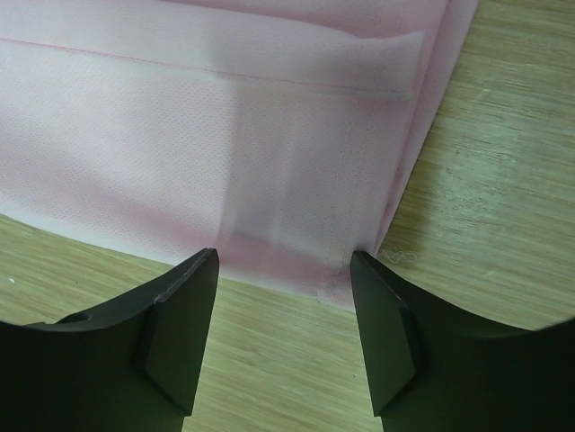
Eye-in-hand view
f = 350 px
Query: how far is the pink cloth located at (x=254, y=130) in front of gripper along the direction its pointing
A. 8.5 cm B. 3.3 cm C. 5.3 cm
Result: B.
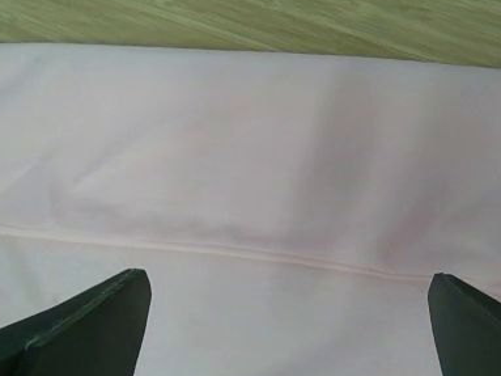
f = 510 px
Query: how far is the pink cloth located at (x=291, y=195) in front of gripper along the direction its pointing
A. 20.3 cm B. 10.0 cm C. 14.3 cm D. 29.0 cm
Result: B.
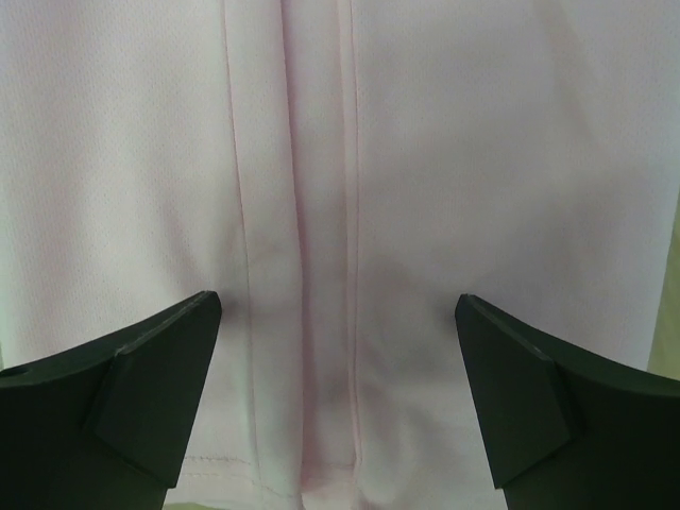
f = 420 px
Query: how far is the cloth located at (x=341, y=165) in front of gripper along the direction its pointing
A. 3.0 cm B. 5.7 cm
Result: A.
